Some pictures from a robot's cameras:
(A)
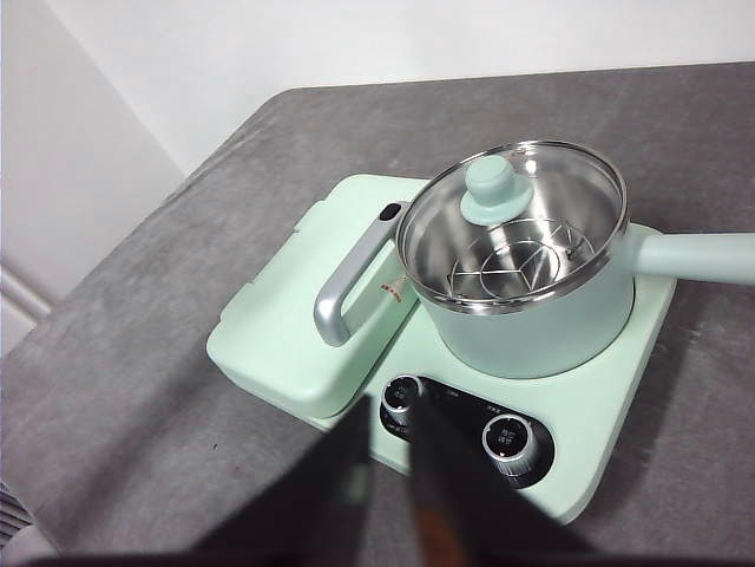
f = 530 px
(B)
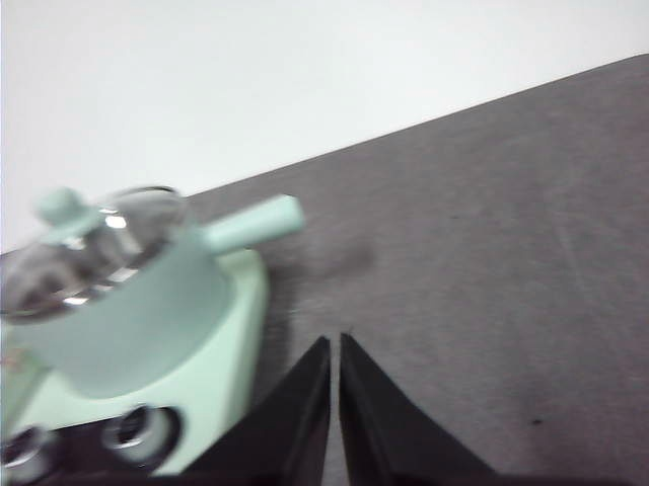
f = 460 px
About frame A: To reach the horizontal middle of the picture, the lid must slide left.
